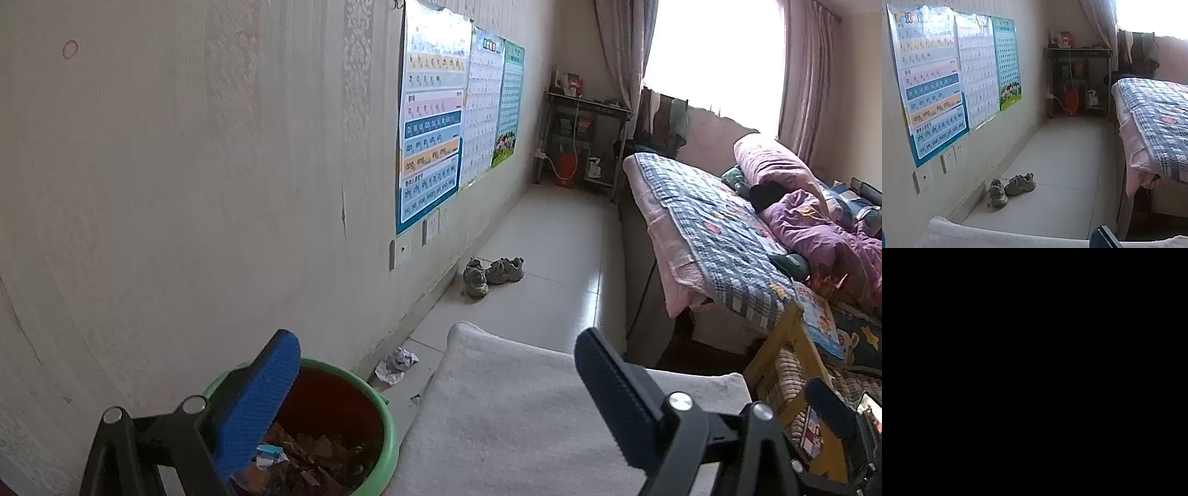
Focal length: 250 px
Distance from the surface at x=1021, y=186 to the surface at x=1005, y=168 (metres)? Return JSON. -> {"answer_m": 0.3}
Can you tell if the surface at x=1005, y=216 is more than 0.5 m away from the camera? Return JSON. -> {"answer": true}
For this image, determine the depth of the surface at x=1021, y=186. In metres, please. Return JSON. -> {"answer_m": 1.3}
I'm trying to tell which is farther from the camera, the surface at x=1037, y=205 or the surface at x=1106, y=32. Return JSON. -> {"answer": "surface at x=1106, y=32"}
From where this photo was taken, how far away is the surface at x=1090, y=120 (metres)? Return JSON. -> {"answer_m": 2.5}
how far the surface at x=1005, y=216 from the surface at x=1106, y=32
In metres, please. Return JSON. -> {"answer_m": 2.2}
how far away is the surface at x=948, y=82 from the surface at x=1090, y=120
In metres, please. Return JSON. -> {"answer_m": 1.8}
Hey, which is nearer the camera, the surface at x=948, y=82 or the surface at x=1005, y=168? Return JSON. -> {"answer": "surface at x=948, y=82"}
